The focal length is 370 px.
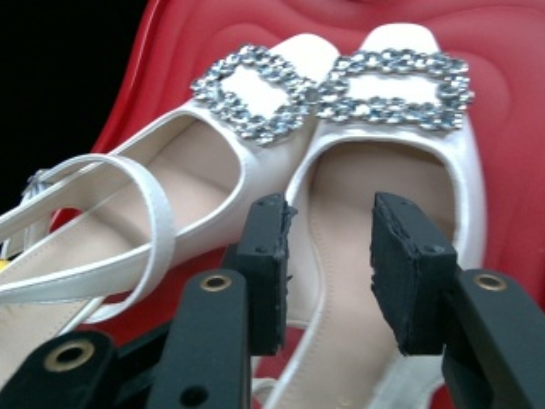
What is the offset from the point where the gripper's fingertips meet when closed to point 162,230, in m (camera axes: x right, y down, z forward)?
(-0.057, 0.003, 0.028)

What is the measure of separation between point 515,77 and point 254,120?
120 millimetres

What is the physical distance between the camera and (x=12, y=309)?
0.157 m

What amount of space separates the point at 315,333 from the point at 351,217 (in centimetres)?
5.3

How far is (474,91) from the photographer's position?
166 mm

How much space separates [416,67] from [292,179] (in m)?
0.067

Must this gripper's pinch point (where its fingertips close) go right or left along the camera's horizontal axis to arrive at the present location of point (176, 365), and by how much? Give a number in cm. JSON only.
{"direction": "left", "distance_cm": 3.1}

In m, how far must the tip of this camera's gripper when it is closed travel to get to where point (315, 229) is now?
0.060

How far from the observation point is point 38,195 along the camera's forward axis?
6.37 inches

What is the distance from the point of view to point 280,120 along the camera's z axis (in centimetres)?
15.7

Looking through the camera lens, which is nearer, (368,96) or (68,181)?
(368,96)

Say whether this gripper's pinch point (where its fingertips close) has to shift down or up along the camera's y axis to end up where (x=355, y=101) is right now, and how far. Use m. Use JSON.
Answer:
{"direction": "up", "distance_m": 0.047}

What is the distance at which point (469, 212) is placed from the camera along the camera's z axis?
0.105 metres

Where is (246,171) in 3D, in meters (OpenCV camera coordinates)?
(-0.011, -0.014, 0.155)

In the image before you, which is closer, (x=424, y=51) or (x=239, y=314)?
(x=239, y=314)

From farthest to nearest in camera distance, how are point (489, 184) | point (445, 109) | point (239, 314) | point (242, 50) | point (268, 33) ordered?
point (268, 33)
point (242, 50)
point (489, 184)
point (445, 109)
point (239, 314)

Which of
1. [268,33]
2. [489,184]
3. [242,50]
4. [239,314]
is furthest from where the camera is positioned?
[268,33]

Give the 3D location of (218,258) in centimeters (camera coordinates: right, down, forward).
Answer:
(-2.7, 2.8, 19.5)

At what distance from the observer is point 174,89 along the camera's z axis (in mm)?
238

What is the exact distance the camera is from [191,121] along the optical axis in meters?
0.195

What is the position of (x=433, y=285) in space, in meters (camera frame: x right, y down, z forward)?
(0.034, 0.017, 0.075)

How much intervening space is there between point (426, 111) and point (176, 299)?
15.3 centimetres

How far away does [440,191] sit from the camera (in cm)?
15.1

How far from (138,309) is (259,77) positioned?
13.8 cm

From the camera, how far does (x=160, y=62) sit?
0.808ft

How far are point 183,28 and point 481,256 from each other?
8.78 inches

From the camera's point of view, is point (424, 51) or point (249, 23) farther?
point (249, 23)
